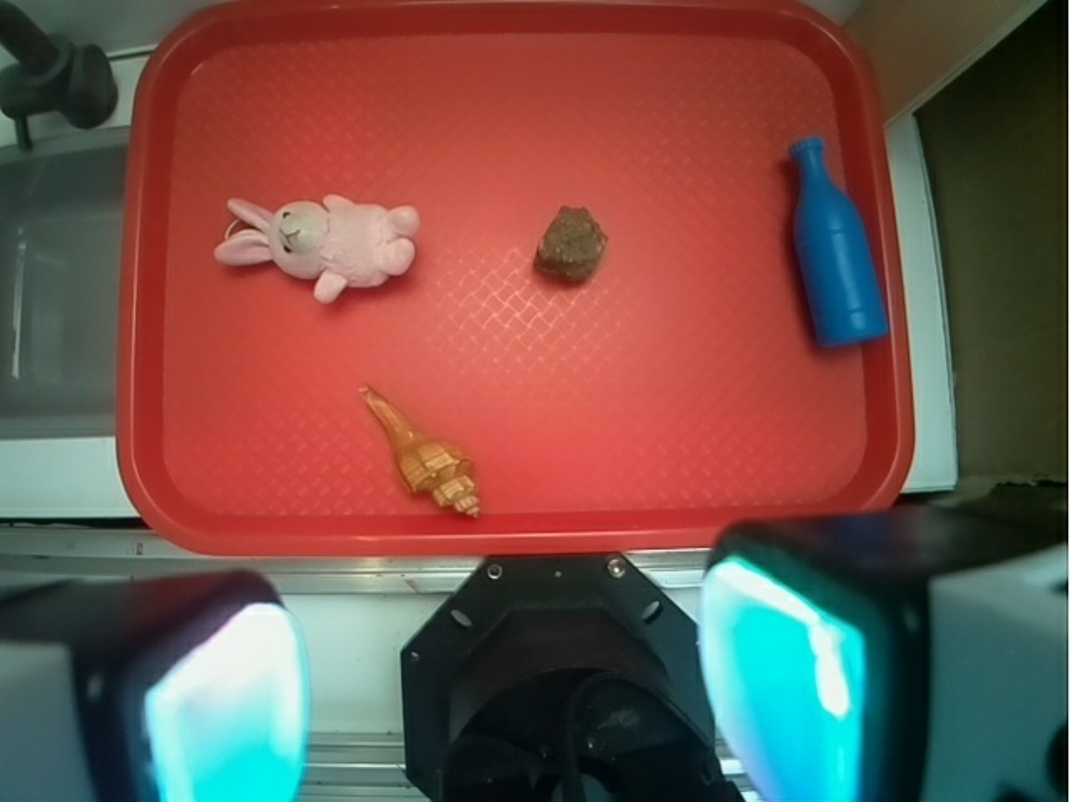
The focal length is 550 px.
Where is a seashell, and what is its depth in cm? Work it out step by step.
Position in the image: (427, 456)
Opposite edges: (401, 477), (429, 437)
Span in pixels = √((429 - 401)² + (477 - 437)²) = 49 px
Physical span ≈ 2.3 cm
Distance from the camera = focal length · physical span / span in pixels = 550 · 2.3 / 49 = 25.8 cm
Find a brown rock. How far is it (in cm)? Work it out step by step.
Position in the image: (572, 246)
Opposite edges: (556, 279), (589, 212)
Span in pixels = √((589 - 556)² + (279 - 212)²) = 75 px
Physical span ≈ 3.6 cm
Distance from the camera = focal length · physical span / span in pixels = 550 · 3.6 / 75 = 26.4 cm
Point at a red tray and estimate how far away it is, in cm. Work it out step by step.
Position in the image: (520, 520)
Opposite edges: (121, 279), (901, 279)
Span in pixels = 901 - 121 = 780 px
Physical span ≈ 40.2 cm
Distance from the camera = focal length · physical span / span in pixels = 550 · 40.2 / 780 = 28.3 cm
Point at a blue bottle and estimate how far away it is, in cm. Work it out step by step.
Position in the image: (836, 249)
Opposite edges: (794, 249), (864, 233)
Span in pixels = √((864 - 794)² + (249 - 233)²) = 72 px
Physical span ≈ 3.5 cm
Distance from the camera = focal length · physical span / span in pixels = 550 · 3.5 / 72 = 26.7 cm
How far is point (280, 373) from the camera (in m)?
0.283
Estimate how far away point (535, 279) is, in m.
0.288
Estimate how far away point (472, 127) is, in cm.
29.2
